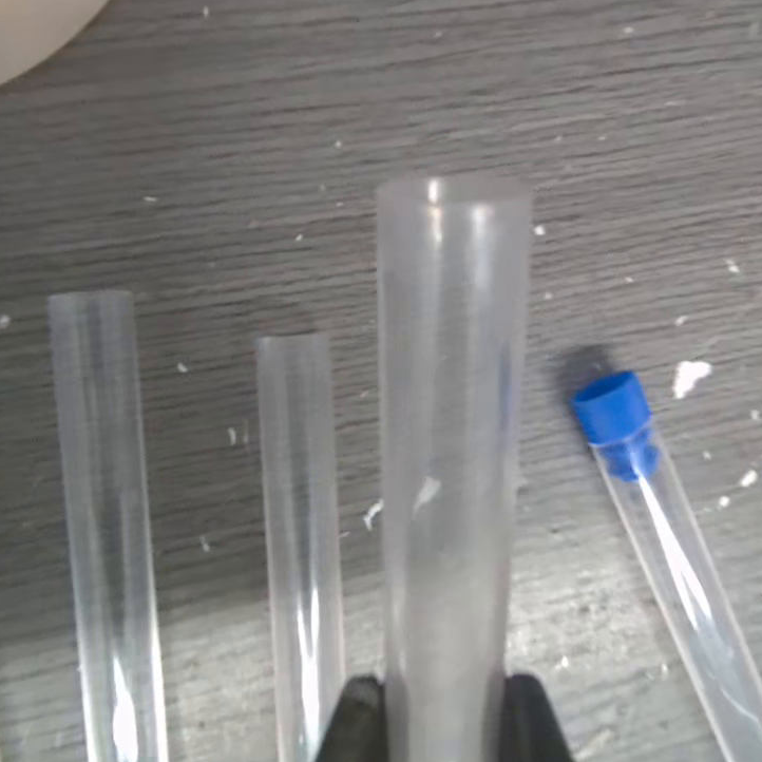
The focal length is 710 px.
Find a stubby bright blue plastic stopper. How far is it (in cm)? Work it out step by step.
Pixel: (611, 406)
Edge pixels: (600, 379), (638, 477)
Size in pixels = sqrt((638 - 600)^2 + (477 - 379)^2) = 105 px
Real size ≈ 2.2 cm
Distance = focal length * real size / size in pixels = 710 * 2.2 / 105 = 14.9 cm
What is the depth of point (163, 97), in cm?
15.1
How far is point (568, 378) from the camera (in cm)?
16.7
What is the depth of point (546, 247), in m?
0.166
